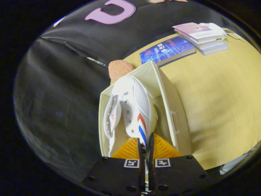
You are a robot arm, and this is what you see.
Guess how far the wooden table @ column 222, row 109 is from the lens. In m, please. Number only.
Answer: 0.150
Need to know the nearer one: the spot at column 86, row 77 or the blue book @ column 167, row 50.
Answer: blue book @ column 167, row 50
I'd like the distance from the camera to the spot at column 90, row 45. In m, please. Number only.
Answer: 0.568
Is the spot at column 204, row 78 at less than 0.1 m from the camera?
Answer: no
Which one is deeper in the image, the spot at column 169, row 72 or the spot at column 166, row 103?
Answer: spot at column 169, row 72
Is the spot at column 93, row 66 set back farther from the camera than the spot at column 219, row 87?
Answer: yes
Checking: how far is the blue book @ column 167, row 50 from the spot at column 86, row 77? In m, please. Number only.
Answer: 0.599
